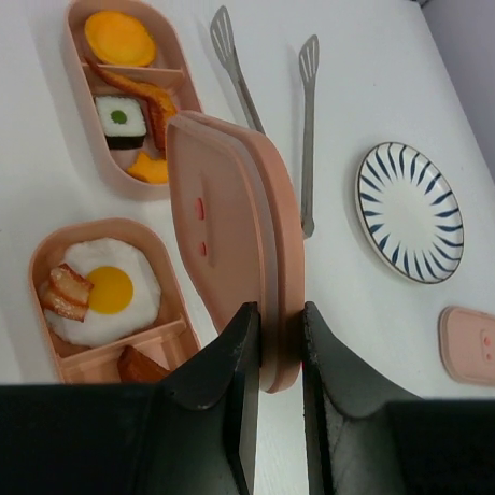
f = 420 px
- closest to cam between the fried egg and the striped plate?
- It's the fried egg.
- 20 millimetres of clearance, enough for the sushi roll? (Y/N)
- N.
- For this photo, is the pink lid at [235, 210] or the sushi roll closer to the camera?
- The pink lid is closer to the camera.
